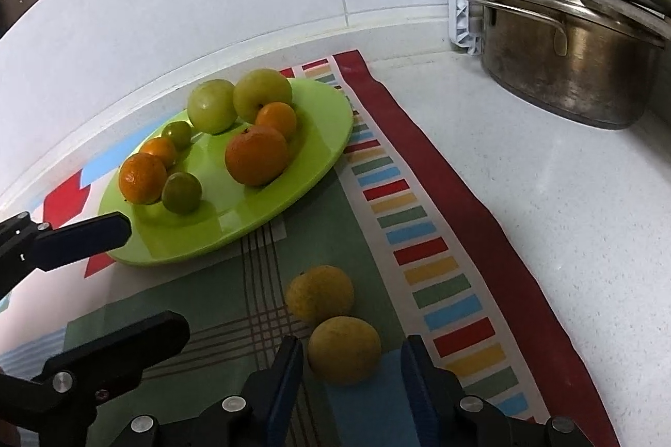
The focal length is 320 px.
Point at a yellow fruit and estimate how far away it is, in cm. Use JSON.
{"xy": [322, 293], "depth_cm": 12.6}
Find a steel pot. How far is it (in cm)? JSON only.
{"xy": [572, 58], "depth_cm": 17.0}
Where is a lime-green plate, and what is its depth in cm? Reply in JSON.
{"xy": [230, 209], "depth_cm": 18.3}
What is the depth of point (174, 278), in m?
0.170
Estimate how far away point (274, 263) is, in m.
0.165
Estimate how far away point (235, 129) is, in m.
0.252
